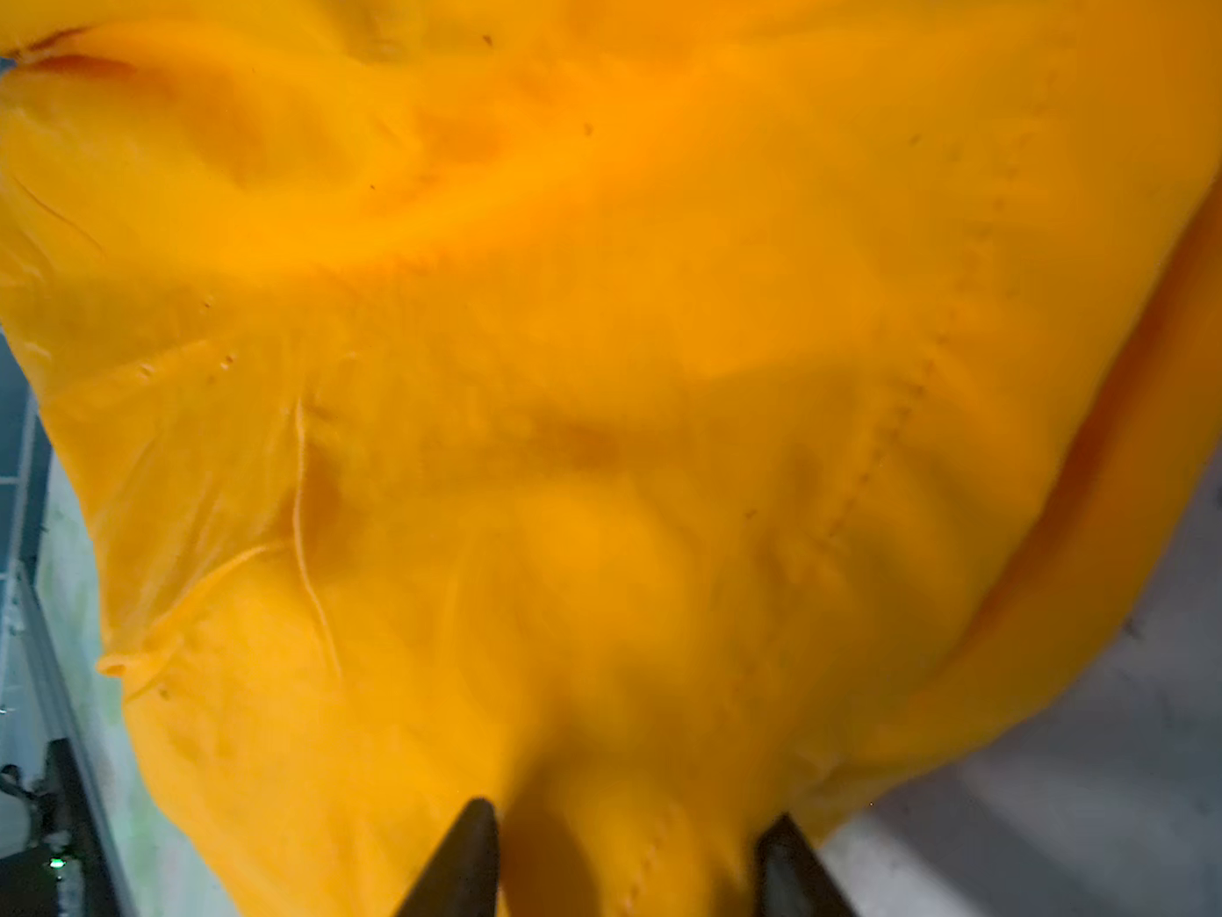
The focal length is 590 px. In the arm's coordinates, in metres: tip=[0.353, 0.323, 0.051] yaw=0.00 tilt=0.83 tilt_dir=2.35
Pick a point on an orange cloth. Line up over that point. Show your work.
Orange cloth: pixel (578, 347)
Going straight down, the gripper lands at: (604, 822)
Offset right in the image ≈ -0.014 m
Offset up in the image ≈ 0.077 m
Image right, in the arm's axes = (cos(yaw), sin(yaw)) = (cos(0.00), sin(0.00)) = (1.000, 0.000)
Image up, in the arm's axes = (-sin(yaw), cos(yaw)) = (0.000, 1.000)
Move = offset right × image right + offset up × image up = -0.014 × (1.000, 0.000) + 0.077 × (0.000, 1.000) = (-0.014, 0.077) m
Target = tip + move = (0.353, 0.323) + (-0.014, 0.077) = (0.339, 0.400) m
Distance to move = √((-0.014)² + 0.077²) = 0.078 m
Lined up already (within 0.02 m)? 0.078 ≥ 0.02, so no
